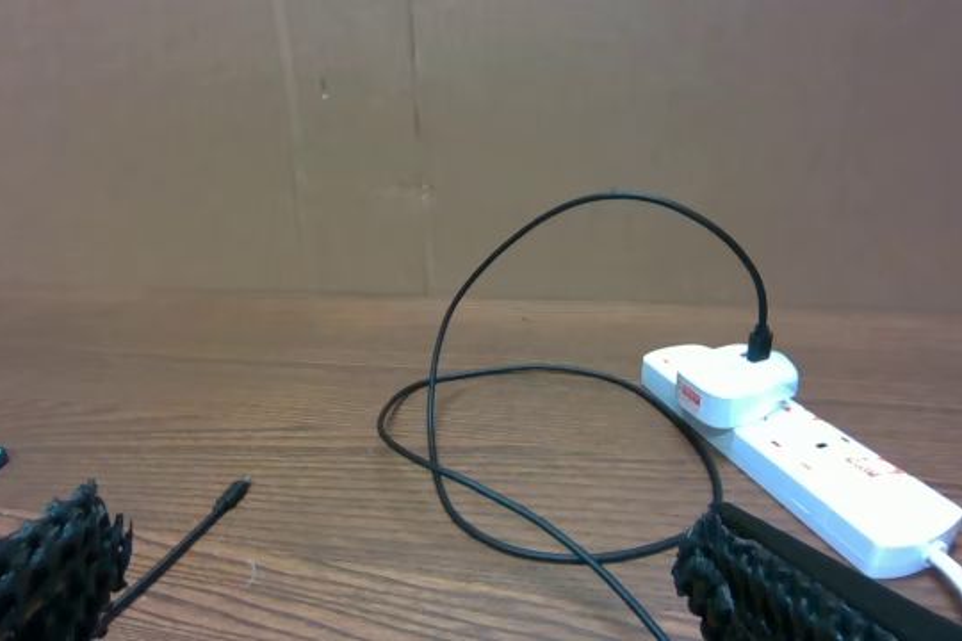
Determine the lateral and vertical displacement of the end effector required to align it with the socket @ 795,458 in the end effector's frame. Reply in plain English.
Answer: To center the socket @ 795,458 on the tool axis, the gripper moves 22.0 centimeters to the right and 14.3 centimeters down.
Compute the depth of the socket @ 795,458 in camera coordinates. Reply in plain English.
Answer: Relative to the camera, the socket @ 795,458 sits at a depth of 33.5 centimeters.
